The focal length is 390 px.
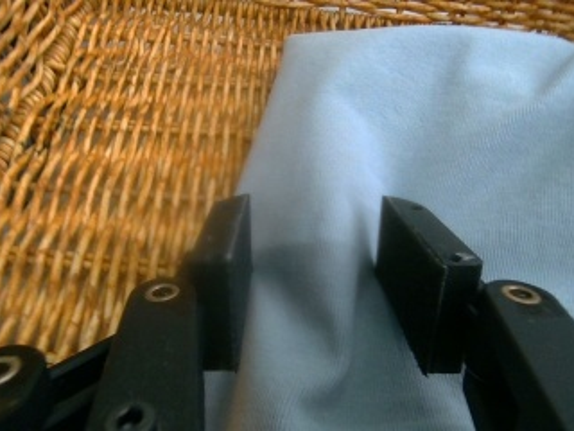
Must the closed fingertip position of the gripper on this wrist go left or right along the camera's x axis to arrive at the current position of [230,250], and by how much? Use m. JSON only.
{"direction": "left", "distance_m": 0.018}

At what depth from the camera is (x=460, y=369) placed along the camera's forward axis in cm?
7.9

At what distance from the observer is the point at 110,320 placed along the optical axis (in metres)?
0.107

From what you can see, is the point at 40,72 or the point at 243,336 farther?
the point at 40,72

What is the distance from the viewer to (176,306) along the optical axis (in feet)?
0.222

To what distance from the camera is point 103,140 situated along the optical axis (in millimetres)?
139

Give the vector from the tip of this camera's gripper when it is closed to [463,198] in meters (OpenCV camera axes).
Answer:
(0.047, -0.013, 0.006)

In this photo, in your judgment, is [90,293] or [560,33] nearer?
[90,293]

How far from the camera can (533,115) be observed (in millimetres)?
127

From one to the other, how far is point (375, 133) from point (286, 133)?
0.100 feet

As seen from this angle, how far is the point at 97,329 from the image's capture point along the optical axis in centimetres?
10.5

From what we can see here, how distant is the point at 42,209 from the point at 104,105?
0.164 ft

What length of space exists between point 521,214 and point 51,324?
13.7 cm

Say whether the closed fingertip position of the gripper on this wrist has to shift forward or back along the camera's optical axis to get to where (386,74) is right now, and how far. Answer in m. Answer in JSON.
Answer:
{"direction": "forward", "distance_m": 0.035}

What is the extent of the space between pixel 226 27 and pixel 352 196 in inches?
4.92

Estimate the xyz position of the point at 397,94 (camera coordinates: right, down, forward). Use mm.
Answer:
(41, -45, 148)

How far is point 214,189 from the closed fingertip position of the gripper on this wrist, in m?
0.041

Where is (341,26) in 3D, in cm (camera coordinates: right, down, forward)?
(2.8, -9.8, 20.1)

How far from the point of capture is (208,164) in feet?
0.462

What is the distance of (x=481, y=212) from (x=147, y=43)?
15.4 centimetres

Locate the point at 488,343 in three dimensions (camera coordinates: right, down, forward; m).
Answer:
(0.034, 0.022, 0.067)

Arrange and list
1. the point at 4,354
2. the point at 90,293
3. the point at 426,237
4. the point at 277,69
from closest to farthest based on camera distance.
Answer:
1. the point at 4,354
2. the point at 426,237
3. the point at 90,293
4. the point at 277,69

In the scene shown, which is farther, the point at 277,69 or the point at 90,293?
the point at 277,69

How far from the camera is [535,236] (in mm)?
112

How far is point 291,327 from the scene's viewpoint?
0.090m

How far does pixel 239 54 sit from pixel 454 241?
0.136m

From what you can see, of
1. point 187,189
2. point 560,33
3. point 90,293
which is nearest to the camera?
point 90,293
